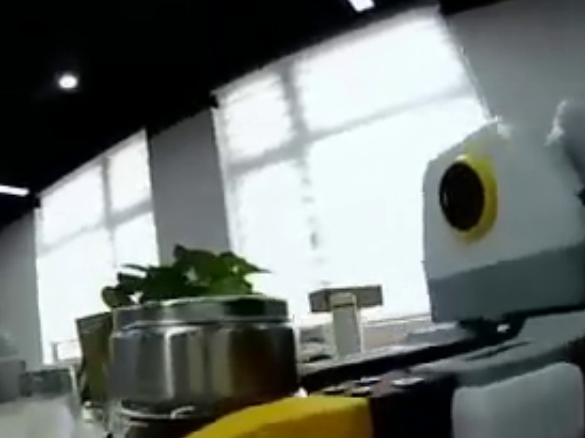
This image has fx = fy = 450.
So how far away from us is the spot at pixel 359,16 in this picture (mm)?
2729 millimetres

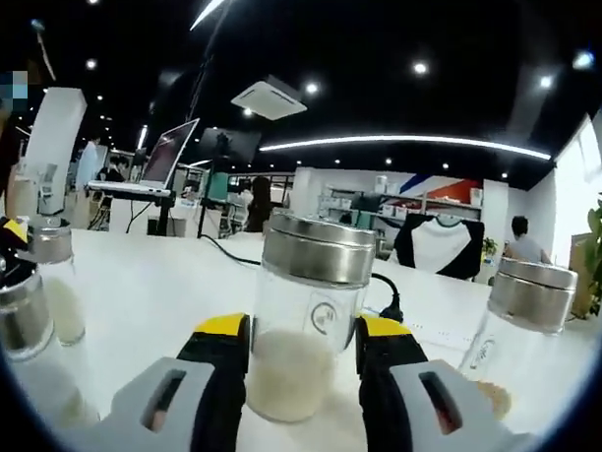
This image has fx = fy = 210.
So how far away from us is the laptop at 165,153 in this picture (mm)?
577 millimetres

